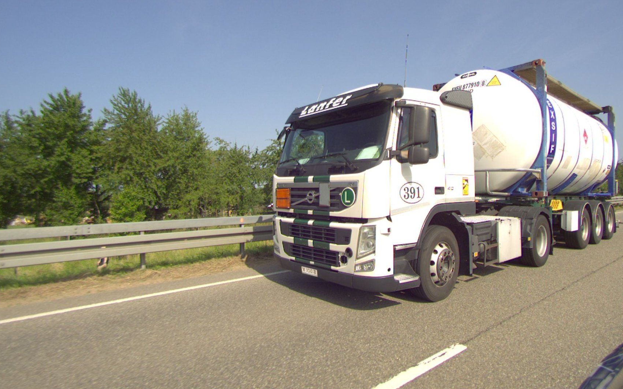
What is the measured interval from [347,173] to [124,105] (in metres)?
34.1

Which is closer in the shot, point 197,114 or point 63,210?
point 63,210

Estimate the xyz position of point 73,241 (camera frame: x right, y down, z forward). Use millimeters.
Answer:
(-3614, 688, 5588)

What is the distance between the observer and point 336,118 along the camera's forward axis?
5673mm

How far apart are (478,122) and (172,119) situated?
3348 cm

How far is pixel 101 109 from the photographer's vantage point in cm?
3274

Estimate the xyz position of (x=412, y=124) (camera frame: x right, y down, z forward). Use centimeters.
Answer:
(139, -92, 494)

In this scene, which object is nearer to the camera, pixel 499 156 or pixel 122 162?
pixel 499 156

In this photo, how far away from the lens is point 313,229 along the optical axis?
556cm

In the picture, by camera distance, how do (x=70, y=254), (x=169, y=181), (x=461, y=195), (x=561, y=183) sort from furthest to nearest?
(x=169, y=181), (x=561, y=183), (x=70, y=254), (x=461, y=195)

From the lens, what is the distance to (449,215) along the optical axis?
544cm

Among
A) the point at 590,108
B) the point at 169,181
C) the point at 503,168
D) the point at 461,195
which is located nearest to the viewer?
the point at 461,195

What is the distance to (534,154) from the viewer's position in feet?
22.8

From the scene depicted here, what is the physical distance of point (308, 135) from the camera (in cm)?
617

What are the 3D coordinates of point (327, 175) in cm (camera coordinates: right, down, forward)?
(23, -26, 529)

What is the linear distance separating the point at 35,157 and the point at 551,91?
36365mm

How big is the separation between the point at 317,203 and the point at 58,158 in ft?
102

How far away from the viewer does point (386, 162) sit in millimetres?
4451

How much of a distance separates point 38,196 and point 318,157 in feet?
139

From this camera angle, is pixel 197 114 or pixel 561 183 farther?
pixel 197 114

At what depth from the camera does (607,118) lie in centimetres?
1111

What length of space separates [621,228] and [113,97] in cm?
3663

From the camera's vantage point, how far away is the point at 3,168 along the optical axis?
90.9ft
